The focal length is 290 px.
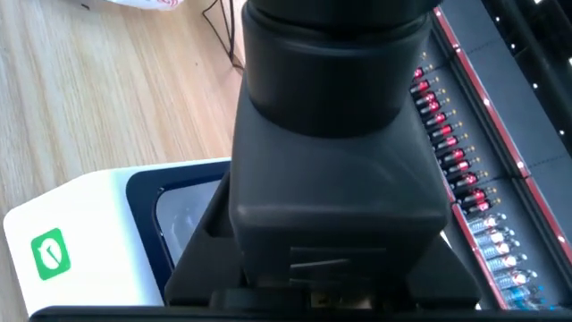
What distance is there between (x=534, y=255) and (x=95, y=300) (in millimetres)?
2244

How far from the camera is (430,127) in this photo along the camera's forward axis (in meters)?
1.745

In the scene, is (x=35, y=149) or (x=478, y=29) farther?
(x=478, y=29)

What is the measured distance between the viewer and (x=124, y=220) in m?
0.119

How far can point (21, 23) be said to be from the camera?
17.8 centimetres

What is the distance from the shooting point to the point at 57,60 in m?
0.189

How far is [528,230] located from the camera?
1.694 meters

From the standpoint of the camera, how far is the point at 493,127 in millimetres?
1720

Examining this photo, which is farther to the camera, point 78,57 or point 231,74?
point 231,74

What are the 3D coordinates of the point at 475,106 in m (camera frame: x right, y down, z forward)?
(1.160, -0.333, 1.775)

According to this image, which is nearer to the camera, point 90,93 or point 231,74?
point 90,93

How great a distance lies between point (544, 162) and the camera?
1718 millimetres

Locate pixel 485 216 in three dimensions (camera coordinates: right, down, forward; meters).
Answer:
(1.122, 0.312, 1.632)

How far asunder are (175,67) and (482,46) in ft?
6.892

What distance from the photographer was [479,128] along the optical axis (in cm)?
177.6

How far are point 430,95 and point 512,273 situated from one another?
107.6 cm

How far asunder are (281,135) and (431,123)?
189.2 centimetres

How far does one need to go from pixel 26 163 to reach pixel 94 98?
72 millimetres

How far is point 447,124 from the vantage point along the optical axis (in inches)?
68.02

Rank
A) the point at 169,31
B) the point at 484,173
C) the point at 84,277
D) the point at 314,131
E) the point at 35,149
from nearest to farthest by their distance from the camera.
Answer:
the point at 314,131
the point at 84,277
the point at 35,149
the point at 169,31
the point at 484,173

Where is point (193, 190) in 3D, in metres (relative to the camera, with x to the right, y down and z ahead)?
(-0.052, 0.016, 0.164)

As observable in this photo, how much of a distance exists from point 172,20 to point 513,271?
1.984 m

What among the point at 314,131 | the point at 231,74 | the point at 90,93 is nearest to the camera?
the point at 314,131
